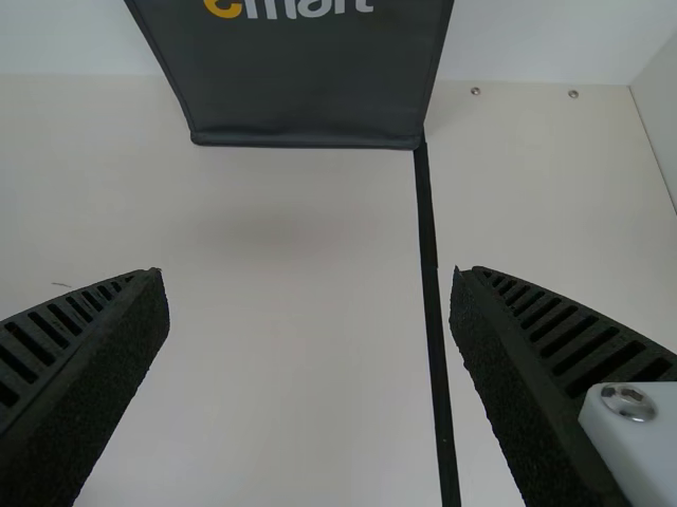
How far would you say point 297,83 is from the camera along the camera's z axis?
45.8cm

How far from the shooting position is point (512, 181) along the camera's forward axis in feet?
1.712

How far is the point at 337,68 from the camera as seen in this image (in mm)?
439

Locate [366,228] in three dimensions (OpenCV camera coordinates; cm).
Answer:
(3.2, -2.9, 49.0)

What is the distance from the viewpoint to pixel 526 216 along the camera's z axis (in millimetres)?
500

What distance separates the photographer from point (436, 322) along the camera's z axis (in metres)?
0.444

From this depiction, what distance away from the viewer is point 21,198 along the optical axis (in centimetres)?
50.2

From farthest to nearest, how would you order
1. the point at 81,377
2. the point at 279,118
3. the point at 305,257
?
the point at 279,118 → the point at 305,257 → the point at 81,377

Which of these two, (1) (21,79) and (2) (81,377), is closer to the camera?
(2) (81,377)

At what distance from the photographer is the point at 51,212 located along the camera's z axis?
494mm

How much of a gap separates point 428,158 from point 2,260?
0.519 meters

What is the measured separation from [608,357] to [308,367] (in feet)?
1.214

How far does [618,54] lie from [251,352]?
0.607 m

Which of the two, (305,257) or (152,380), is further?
(305,257)

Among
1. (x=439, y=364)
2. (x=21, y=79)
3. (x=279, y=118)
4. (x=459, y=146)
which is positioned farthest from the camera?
(x=21, y=79)

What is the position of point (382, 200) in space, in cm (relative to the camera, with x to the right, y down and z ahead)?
(5.2, -6.4, 50.7)

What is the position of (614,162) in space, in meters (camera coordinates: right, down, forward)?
(0.358, -0.119, 0.536)

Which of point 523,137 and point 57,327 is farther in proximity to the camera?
point 523,137

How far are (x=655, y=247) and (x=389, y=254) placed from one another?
1.035 ft

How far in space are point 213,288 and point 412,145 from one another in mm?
303

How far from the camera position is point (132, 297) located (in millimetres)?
97

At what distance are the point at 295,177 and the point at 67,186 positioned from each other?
0.284 metres

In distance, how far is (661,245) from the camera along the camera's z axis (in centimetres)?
48.6
